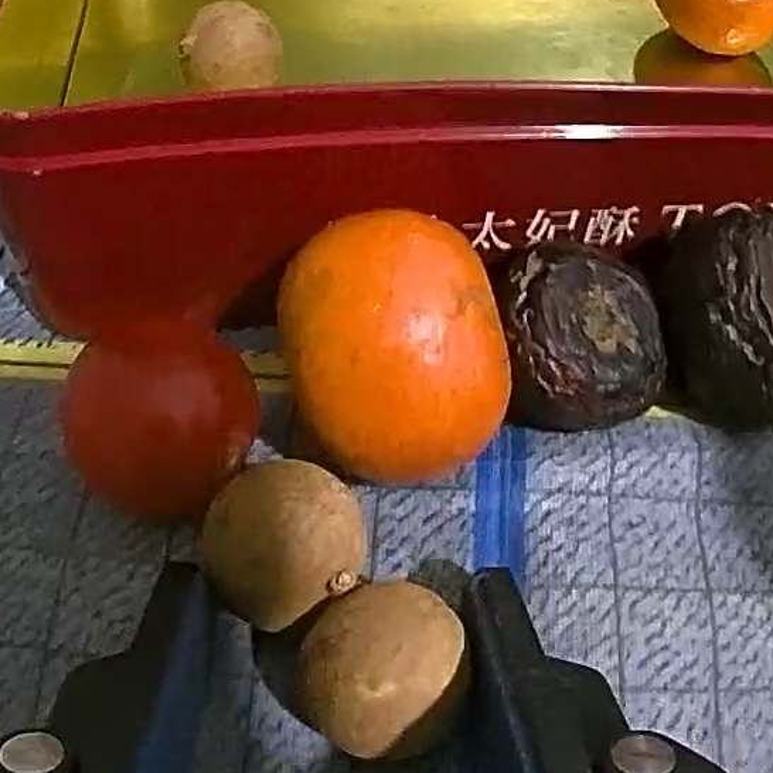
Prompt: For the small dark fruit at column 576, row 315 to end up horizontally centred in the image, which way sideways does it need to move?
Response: Left.

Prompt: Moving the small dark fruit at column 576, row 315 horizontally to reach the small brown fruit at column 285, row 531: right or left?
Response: Left.

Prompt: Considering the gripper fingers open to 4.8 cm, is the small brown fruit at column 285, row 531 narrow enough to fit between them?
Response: Yes.

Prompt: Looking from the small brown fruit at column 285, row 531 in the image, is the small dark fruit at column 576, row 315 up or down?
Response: Up.

